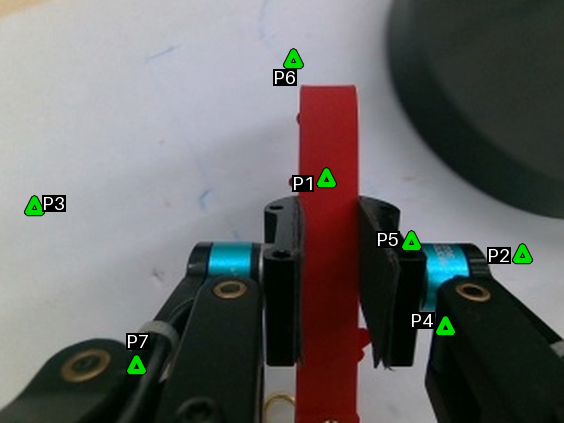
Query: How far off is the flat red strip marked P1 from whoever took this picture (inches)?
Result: 3.7 inches
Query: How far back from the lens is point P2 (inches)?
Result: 5.8 inches
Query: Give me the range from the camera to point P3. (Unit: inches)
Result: 5.8 inches
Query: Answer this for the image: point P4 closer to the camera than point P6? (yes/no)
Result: Yes
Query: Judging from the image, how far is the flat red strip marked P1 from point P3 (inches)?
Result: 4.7 inches
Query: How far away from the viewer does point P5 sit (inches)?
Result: 5.8 inches
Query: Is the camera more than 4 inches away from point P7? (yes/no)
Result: No
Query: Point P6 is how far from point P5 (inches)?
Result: 3.6 inches
